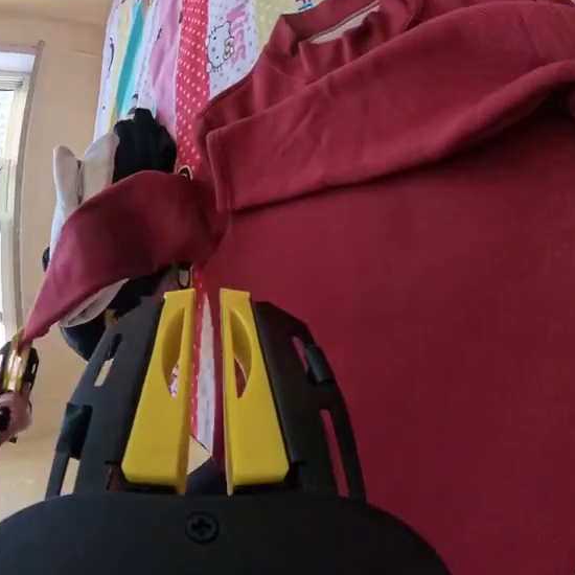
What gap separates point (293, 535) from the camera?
0.043m

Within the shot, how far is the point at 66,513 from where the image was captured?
0.033 m

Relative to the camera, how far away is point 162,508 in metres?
0.041

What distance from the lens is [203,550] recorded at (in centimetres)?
3.7

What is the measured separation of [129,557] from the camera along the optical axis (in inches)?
1.24

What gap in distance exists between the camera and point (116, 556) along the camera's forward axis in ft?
0.101

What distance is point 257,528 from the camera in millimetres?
43

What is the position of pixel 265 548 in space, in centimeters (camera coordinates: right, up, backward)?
(0.0, -4.6, -4.0)

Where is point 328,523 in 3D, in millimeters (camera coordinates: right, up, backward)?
(11, -44, -46)

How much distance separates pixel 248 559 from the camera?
0.038 metres

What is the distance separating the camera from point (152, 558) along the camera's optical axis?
1.29 inches
